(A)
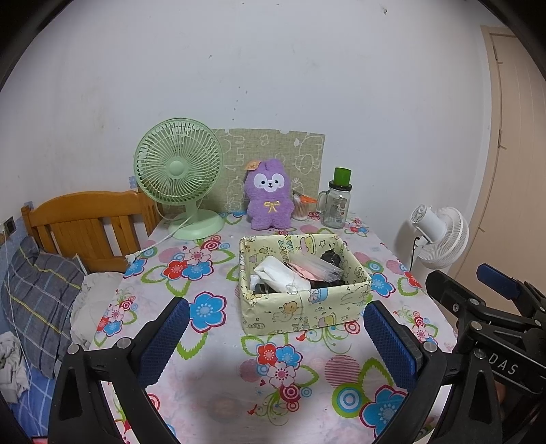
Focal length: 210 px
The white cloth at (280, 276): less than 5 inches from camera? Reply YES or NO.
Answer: NO
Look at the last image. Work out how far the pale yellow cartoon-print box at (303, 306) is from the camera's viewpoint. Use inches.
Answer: The pale yellow cartoon-print box at (303, 306) sits about 10.7 inches away.
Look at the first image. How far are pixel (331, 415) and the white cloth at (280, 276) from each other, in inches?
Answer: They're about 8.5 inches apart.
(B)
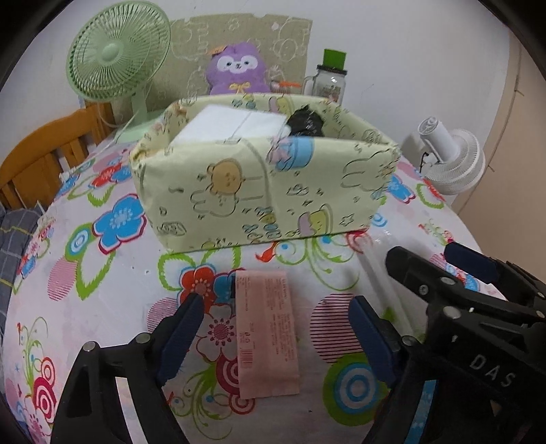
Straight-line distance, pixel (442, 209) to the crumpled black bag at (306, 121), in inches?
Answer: Somewhere around 10.1 inches.
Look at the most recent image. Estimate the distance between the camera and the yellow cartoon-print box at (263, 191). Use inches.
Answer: Depth: 5.2 inches.
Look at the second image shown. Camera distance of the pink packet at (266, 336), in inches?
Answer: Close to 4.9 inches.
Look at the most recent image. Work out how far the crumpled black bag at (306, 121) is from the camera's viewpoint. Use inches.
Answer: Roughly 7.5 inches.
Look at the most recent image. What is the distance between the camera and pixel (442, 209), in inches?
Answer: About 10.1 inches from the camera.
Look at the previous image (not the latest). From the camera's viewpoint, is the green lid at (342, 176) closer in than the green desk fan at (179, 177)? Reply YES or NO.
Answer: NO
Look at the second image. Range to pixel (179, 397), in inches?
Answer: Looks like 3.9 inches.
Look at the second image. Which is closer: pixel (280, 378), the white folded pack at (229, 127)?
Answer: pixel (280, 378)
